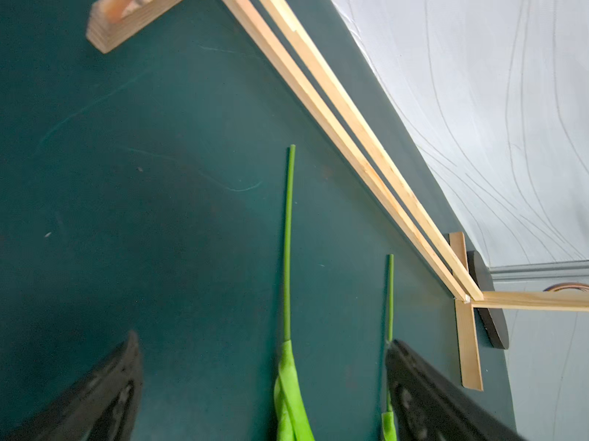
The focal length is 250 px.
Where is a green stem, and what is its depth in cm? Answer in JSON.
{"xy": [292, 149], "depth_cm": 23.7}
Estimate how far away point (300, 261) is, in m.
0.21
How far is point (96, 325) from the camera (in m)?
0.12
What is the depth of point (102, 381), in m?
0.07
